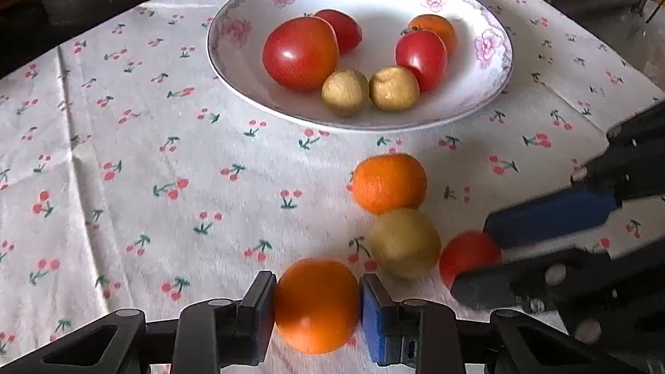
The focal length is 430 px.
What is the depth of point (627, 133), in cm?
13.3
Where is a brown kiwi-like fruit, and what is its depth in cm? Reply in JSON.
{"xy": [404, 243], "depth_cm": 16.0}
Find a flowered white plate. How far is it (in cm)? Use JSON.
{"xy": [231, 71], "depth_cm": 22.2}
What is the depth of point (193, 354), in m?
0.080
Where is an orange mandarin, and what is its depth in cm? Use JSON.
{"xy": [316, 306], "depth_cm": 13.7}
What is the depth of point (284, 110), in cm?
19.4
